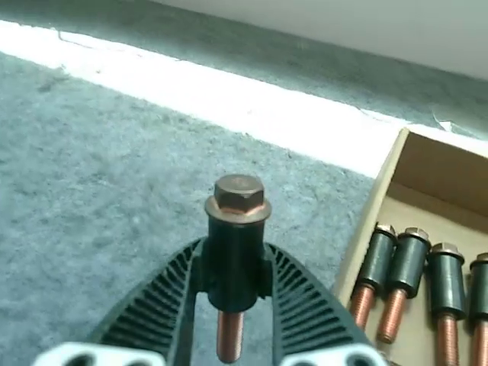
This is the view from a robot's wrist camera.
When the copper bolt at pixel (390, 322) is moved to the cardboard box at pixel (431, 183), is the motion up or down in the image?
Up.

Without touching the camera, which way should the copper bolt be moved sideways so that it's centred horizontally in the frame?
Left.

